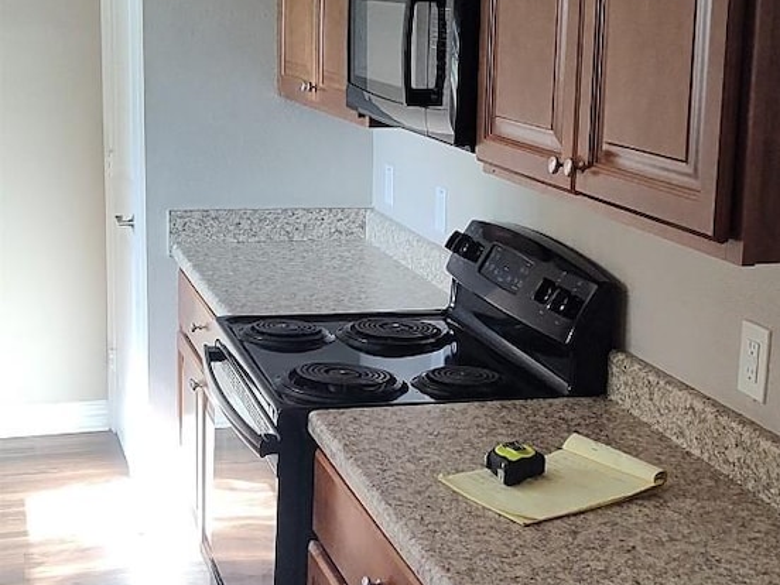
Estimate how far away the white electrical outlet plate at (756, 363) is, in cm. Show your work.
Edges: (756, 324), (750, 400)
Actual span ≈ 11.3 cm
Span in pixels = √((756 − 750)² + (400 − 324)²) = 76 px
Focal length ≈ 1420 px
Depth = focal length × actual span ÷ span in pixels = 1420 × 11.3 ÷ 76 = 211.1 cm
